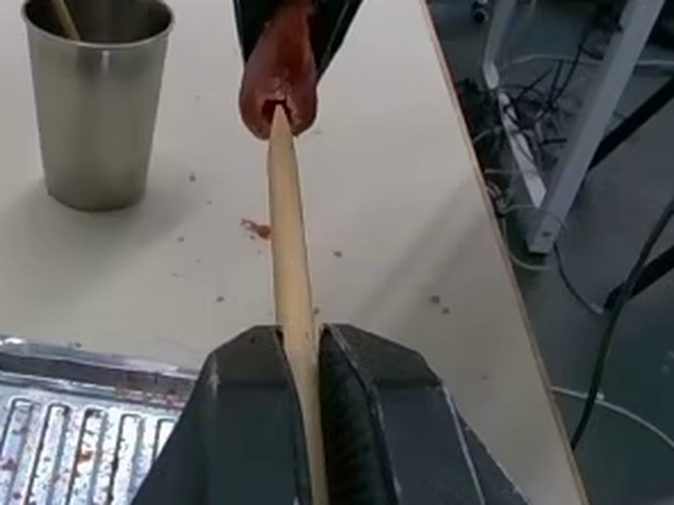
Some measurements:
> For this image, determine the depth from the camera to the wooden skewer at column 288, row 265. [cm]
10.9 centimetres
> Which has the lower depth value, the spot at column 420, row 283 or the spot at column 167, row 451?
The spot at column 167, row 451
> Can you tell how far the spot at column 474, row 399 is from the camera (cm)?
35.3 centimetres
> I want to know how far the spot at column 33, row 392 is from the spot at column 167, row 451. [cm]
24.5 centimetres
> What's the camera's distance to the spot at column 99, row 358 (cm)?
31.2 centimetres
